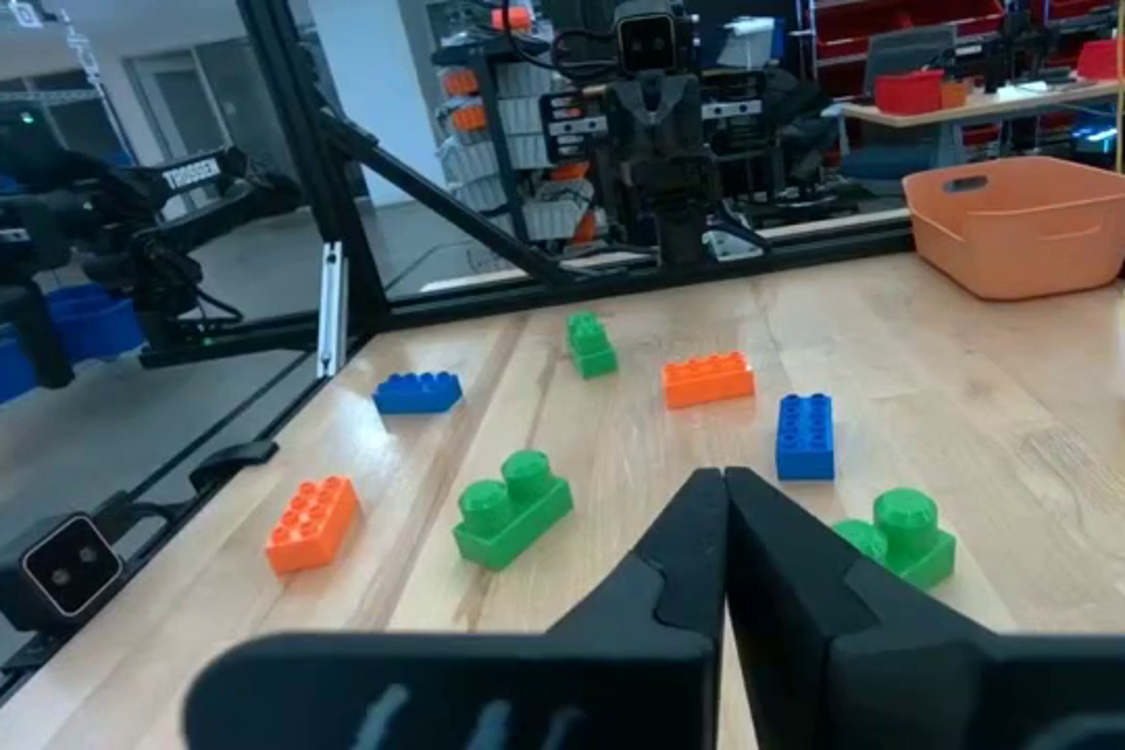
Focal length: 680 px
Input: The orange block seen at (x=713, y=378) is fixed in place; which horizontal direction should the orange rectangular bin seen at (x=1021, y=219) be shifted to reach it?
a. right
b. left
Output: b
Input: To place the blue studded plastic brick seen at (x=805, y=436) at the orange rectangular bin seen at (x=1021, y=219), which direction across the image would it travel, left or right?
a. right
b. left
Output: a
Input: Suppose the fingers open to 10 mm. Is the blue studded plastic brick seen at (x=805, y=436) narrow enough to slip between them?
a. No
b. Yes
Output: a
Input: As the frame is displayed, does the orange rectangular bin seen at (x=1021, y=219) sit down or up from the blue studded plastic brick seen at (x=805, y=436)?
a. down
b. up
Output: b
